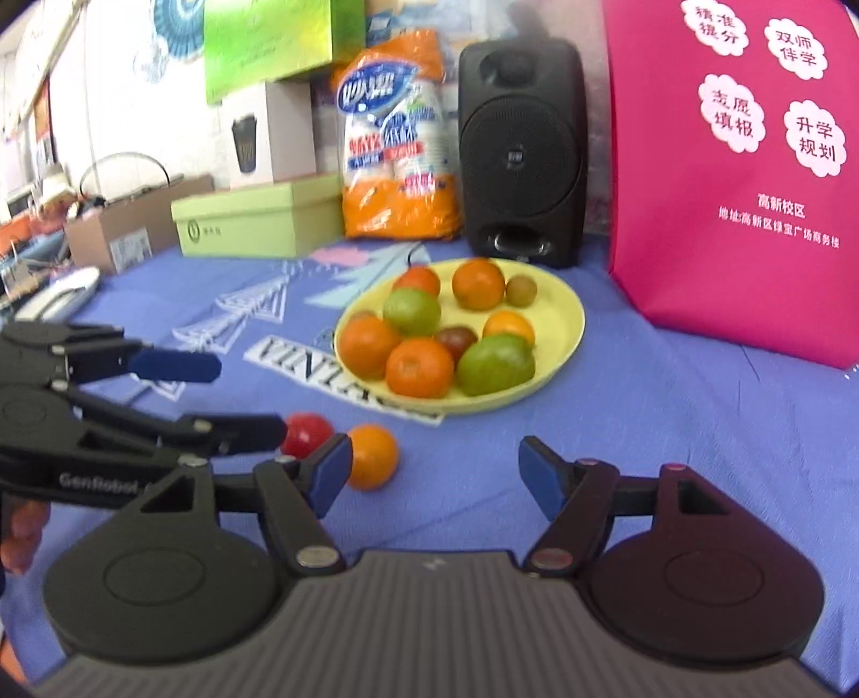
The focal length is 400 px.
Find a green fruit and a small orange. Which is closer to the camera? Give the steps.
Green fruit: pixel (496, 364), depth ≈ 22.3 cm
Small orange: pixel (502, 321), depth ≈ 25.9 cm
Compare the depths: 22.3 < 25.9
Closer to the camera: green fruit
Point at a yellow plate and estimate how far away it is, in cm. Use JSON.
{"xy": [556, 316], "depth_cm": 30.0}
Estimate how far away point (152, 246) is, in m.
0.58
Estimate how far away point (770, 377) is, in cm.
21.8
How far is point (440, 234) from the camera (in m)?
0.45
